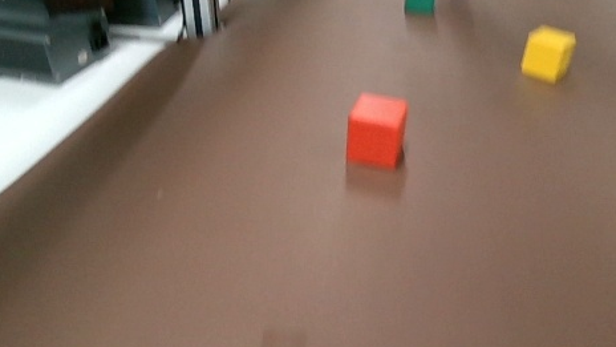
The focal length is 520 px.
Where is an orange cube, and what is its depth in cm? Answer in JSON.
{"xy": [377, 116], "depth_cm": 47.9}
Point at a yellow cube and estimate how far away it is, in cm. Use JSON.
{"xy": [548, 52], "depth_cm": 68.3}
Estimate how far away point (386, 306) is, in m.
0.363
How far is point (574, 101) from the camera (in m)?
0.645
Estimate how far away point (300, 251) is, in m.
0.403
